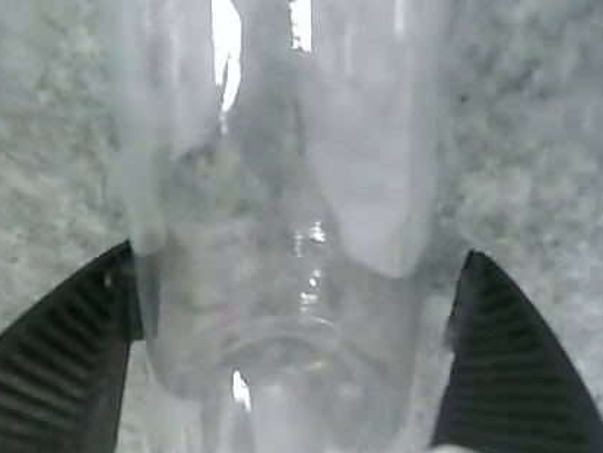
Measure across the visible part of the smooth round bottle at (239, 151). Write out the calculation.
Actual span ≈ 5.6 cm
Edge pixels: (121, 151), (440, 151)
Span in pixels = 440 − 121 = 319 px
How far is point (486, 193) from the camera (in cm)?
12.2
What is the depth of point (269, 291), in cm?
12.1
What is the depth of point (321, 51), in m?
0.102
